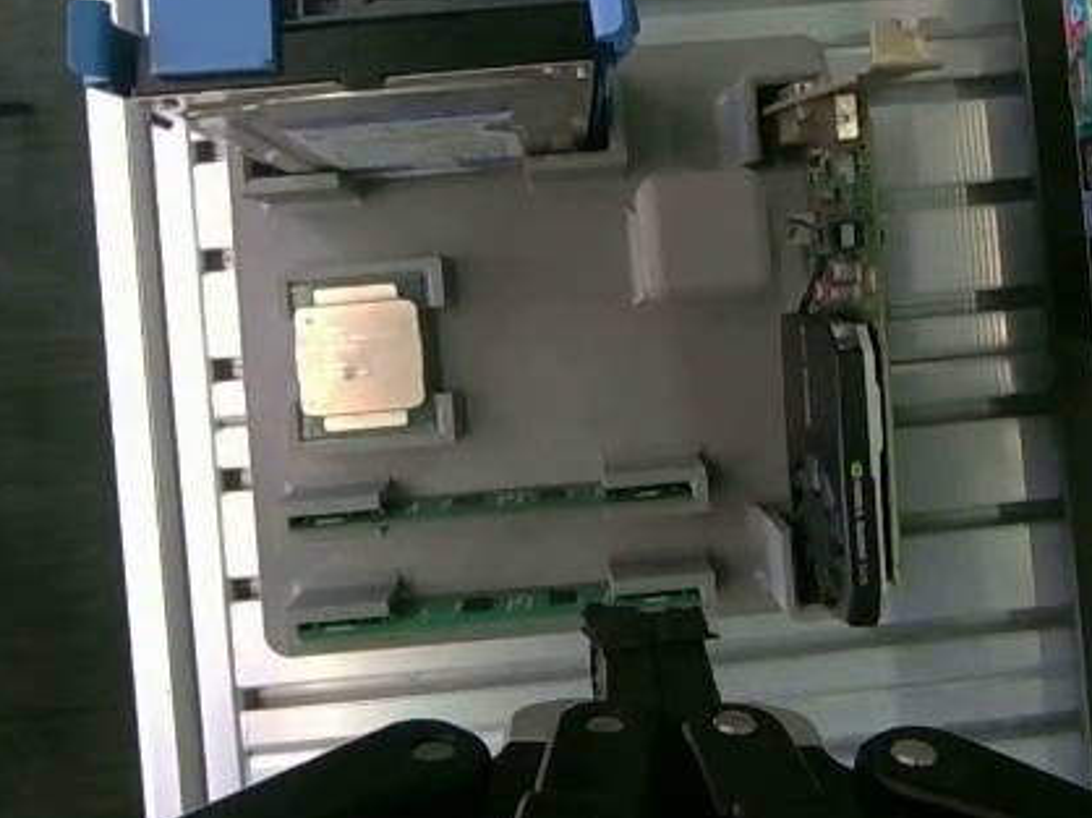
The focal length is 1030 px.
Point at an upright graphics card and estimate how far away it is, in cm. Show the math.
Location: (839, 437)
Endpoints: (830, 318), (849, 623)
Size in the image = √((849 - 830)² + (623 - 318)²) = 306 px
True size ≈ 9.0 cm
Distance = focal length · true size / size in the image = 1030 · 9.0 / 306 = 30.3 cm
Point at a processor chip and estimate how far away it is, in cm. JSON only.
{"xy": [367, 359], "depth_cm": 35.2}
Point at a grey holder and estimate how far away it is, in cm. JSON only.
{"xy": [704, 254], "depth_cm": 23.3}
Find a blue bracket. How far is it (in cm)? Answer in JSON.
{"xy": [377, 69], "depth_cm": 22.2}
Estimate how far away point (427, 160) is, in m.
0.333
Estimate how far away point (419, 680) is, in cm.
37.1
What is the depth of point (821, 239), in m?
0.318
